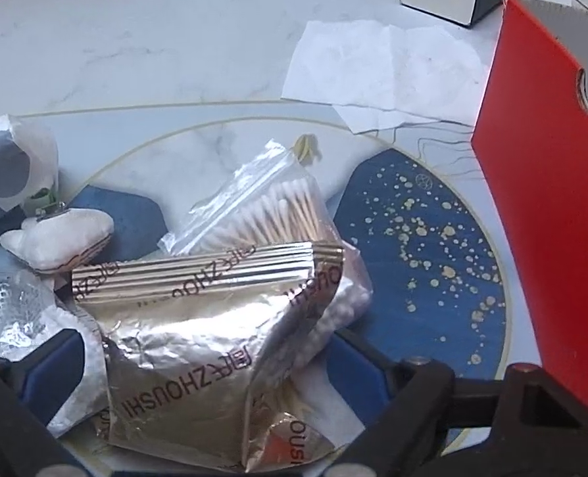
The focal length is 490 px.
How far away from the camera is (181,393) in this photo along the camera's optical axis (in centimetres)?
13.0

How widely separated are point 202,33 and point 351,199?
24.3 centimetres

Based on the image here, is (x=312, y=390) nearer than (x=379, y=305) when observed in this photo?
Yes

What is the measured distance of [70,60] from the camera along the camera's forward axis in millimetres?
381

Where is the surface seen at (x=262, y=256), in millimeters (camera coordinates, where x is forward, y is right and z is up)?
(147, -9, -5)

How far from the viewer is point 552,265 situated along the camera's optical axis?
21.0cm

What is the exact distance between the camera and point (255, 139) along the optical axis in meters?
0.308

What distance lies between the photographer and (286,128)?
317 millimetres

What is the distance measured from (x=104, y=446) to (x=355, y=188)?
19.1 centimetres

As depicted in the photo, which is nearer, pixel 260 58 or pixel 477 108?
pixel 477 108

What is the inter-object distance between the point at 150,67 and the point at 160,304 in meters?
0.289

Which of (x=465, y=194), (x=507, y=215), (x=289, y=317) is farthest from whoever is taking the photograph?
(x=465, y=194)

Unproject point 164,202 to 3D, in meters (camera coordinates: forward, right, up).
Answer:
(0.268, -0.073, 0.020)

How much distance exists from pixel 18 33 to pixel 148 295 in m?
0.448

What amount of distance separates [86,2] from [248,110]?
1.004ft

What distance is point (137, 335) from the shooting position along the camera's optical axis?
5.21 inches

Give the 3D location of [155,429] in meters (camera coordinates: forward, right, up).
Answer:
(0.133, -0.039, -0.057)

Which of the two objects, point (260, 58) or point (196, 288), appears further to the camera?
point (260, 58)

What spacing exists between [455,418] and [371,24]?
15.90 inches

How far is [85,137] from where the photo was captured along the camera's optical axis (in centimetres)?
30.6

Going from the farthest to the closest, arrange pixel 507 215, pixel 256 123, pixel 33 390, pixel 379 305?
1. pixel 256 123
2. pixel 507 215
3. pixel 379 305
4. pixel 33 390

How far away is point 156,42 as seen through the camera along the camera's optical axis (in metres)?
0.401

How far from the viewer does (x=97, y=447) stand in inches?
6.62
